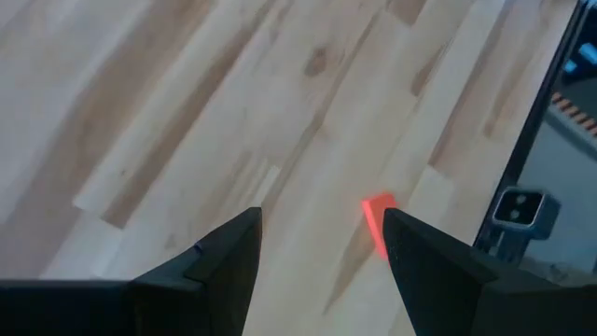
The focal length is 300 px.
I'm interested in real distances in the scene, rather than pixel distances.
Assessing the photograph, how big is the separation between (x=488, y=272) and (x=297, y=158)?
23.2 cm

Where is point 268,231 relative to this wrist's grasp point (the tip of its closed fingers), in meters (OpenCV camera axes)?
(-0.040, 0.037, 0.168)

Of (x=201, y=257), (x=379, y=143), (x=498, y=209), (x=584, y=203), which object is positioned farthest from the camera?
(x=584, y=203)

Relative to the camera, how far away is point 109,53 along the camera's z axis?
0.827 feet

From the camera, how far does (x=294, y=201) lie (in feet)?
0.939

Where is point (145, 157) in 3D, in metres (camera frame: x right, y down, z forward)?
(-0.131, -0.012, 0.255)

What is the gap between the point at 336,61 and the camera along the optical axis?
1.002 feet

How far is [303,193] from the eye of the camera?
11.37 inches

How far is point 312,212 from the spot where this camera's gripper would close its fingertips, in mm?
182

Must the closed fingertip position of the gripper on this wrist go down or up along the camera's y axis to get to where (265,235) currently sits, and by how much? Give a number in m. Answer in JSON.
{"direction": "down", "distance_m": 0.040}

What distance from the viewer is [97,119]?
0.247 metres

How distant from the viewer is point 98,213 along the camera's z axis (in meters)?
0.243

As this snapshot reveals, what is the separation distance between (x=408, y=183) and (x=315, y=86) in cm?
14.0

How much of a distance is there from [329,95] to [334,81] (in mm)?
16

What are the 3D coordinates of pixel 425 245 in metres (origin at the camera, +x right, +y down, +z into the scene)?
(0.033, 0.019, 0.079)

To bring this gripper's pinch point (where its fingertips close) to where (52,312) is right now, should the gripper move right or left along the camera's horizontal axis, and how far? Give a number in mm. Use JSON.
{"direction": "left", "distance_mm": 39}

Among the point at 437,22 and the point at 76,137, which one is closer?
the point at 76,137

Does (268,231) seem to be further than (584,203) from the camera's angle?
No

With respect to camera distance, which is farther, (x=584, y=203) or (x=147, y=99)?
(x=584, y=203)

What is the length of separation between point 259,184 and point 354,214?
99 millimetres

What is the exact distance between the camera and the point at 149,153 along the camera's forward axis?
25.6 centimetres

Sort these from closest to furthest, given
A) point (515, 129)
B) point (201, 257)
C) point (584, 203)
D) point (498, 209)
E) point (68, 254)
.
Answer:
point (201, 257) < point (68, 254) < point (498, 209) < point (515, 129) < point (584, 203)

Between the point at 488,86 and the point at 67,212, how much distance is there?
1.455 feet

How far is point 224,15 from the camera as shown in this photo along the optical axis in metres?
0.279

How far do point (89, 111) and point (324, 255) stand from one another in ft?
0.786

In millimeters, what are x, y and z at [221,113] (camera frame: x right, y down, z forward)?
(-71, -52, 273)

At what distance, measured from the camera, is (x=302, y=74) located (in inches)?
11.64
